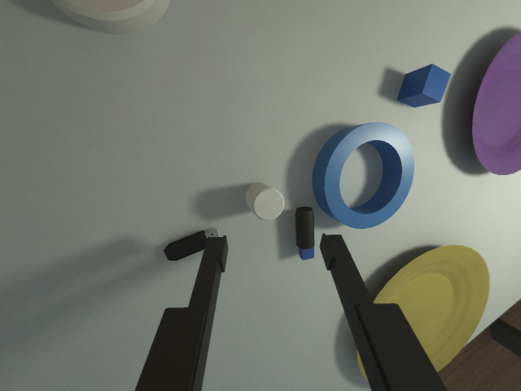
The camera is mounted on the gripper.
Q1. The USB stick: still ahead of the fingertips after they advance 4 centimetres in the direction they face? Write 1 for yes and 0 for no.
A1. 0

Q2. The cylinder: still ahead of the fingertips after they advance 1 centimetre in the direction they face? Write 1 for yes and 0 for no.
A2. 1

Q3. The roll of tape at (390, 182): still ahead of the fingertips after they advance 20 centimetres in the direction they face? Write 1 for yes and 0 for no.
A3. 0

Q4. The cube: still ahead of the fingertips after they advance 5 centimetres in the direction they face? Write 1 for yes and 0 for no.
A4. 1

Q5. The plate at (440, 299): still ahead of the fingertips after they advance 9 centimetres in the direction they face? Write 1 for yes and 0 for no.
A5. 0

